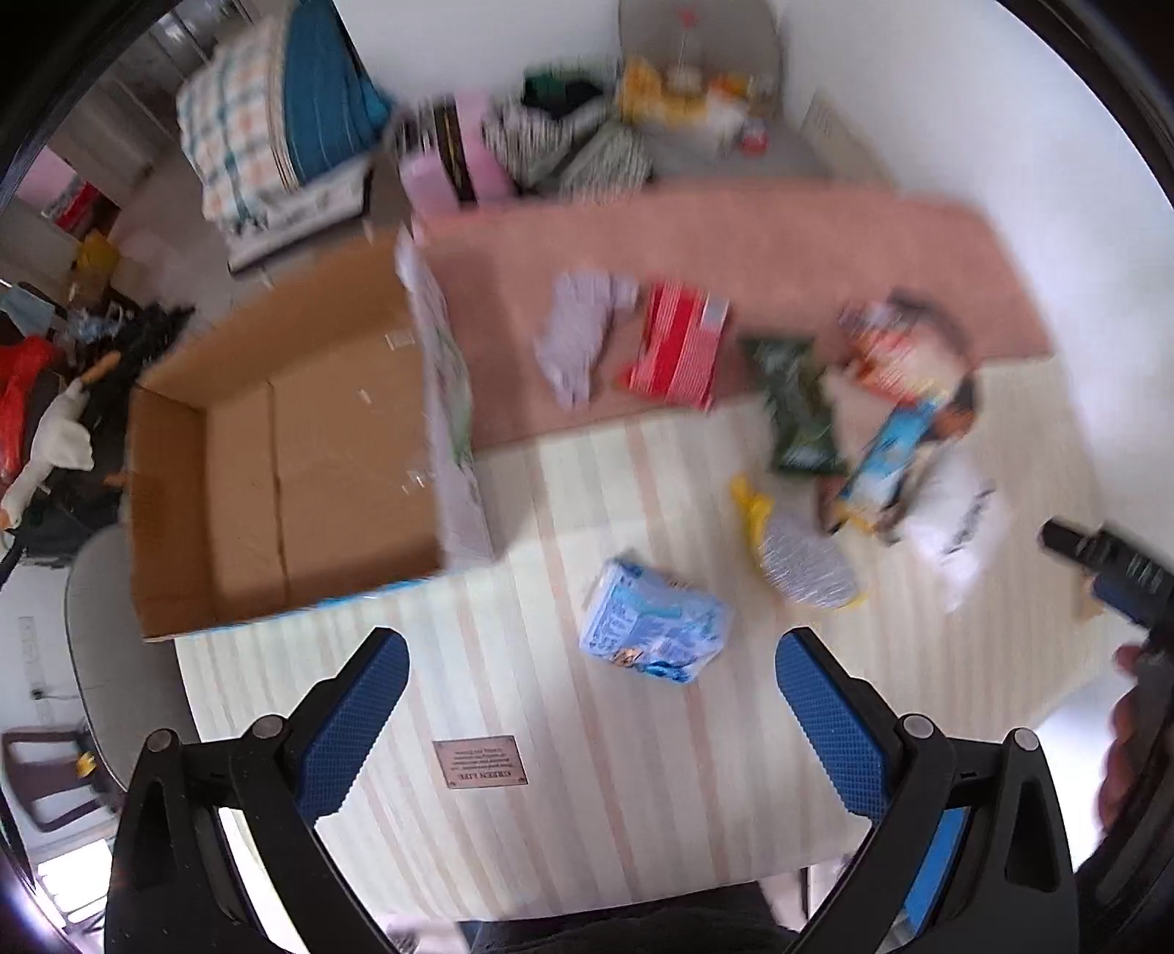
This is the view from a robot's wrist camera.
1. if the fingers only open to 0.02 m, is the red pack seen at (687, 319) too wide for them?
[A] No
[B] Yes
[B]
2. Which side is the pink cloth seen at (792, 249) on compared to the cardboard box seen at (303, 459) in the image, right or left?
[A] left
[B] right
[B]
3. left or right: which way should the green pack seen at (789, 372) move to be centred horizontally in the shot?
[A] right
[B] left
[B]
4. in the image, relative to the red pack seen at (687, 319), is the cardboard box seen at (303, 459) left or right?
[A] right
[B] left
[B]
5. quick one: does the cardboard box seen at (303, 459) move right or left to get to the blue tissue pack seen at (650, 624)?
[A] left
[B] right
[B]
